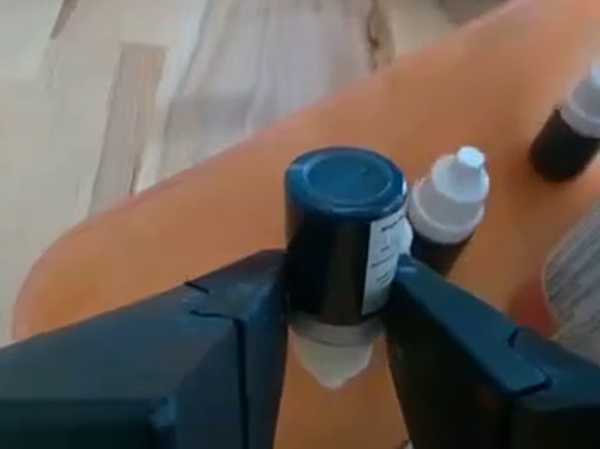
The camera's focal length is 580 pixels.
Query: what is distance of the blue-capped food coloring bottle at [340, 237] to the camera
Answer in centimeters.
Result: 8.5 centimeters
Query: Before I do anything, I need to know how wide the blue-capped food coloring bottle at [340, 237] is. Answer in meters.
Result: 0.018 meters
